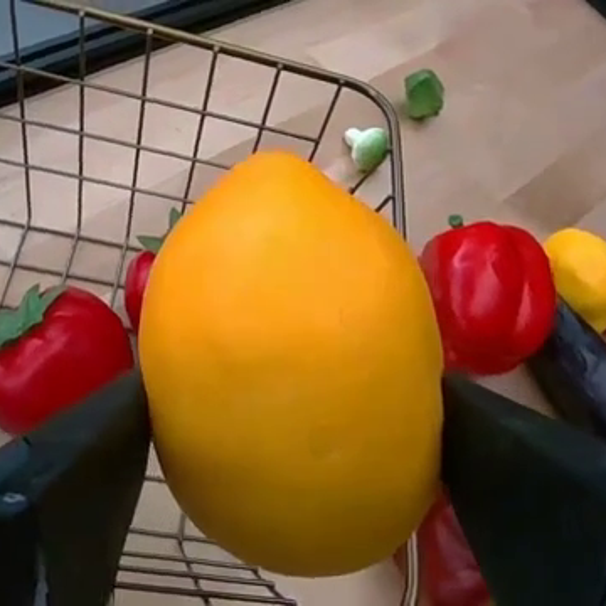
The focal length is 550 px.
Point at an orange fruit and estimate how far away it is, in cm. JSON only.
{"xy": [288, 357], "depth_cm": 8.1}
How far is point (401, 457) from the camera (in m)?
0.086
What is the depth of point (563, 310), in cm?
32.5
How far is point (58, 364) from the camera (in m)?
0.220
